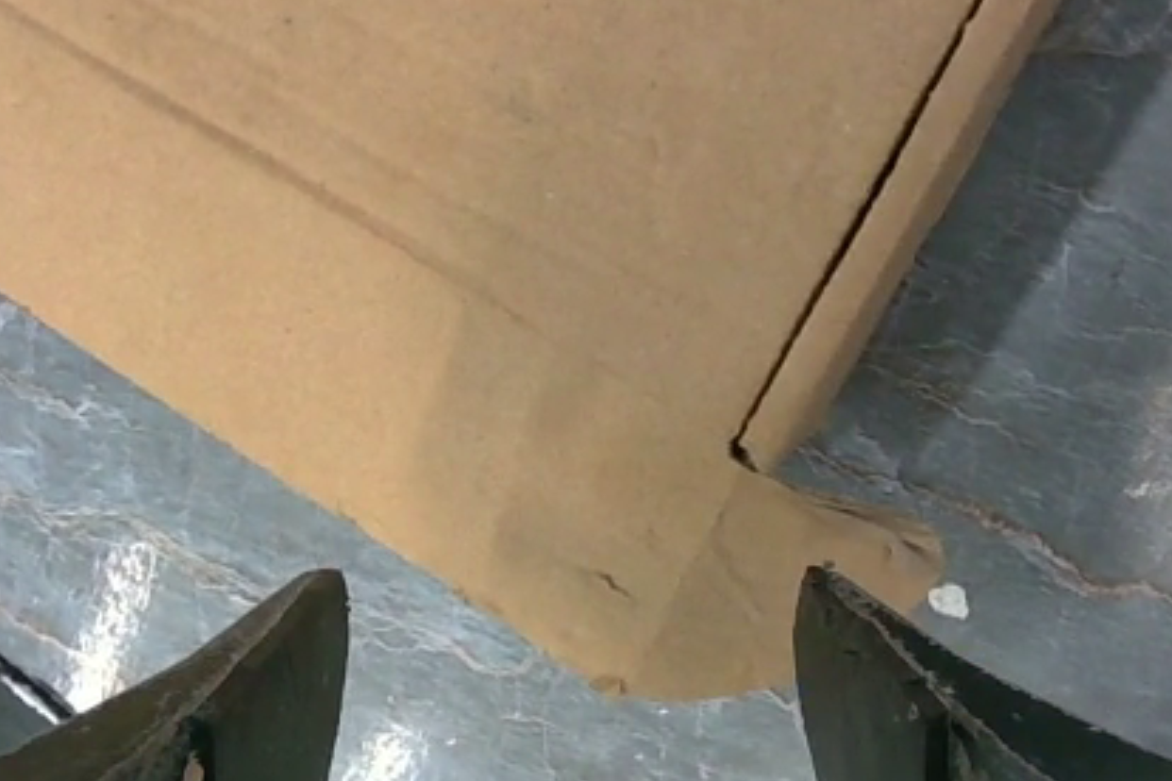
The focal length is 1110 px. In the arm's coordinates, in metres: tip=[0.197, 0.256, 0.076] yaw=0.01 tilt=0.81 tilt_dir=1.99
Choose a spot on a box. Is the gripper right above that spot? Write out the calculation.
Box: pixel (491, 145)
Spot straight below the gripper: (604, 576)
Error right in the image ≈ -0.015 m
Error up in the image ≈ 0.061 m
Image right, in the arm's axes = (cos(yaw), sin(yaw)) = (cos(0.01), sin(0.01)) = (1.000, 0.010)
Image up, in the arm's axes = (-sin(yaw), cos(yaw)) = (-0.010, 1.000)
Move = error right × image right + error up × image up = -0.015 × (1.000, 0.010) + 0.061 × (-0.010, 1.000) = (-0.016, 0.061) m
Goal = tip + move = (0.197, 0.256) + (-0.016, 0.061) = (0.181, 0.317) m
Length of the move = √((-0.016)² + 0.061²) = 0.063 m
Lined up (within 0.02 m)? 0.063 ≥ 0.02, so no
